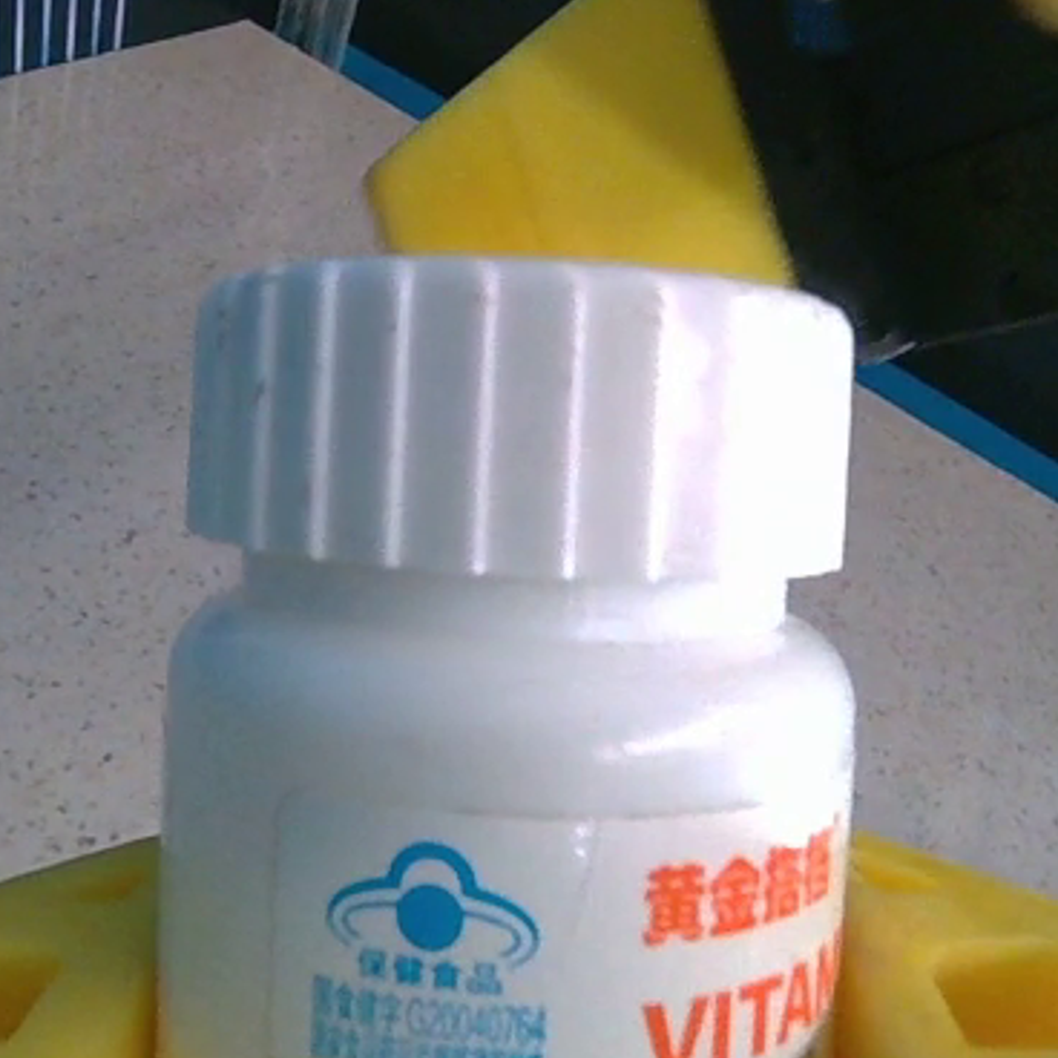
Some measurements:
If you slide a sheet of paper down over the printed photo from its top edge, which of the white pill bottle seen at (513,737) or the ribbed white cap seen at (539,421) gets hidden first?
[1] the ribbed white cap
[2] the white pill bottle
1

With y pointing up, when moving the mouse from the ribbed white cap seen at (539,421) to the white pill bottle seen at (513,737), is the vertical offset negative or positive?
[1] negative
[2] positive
1

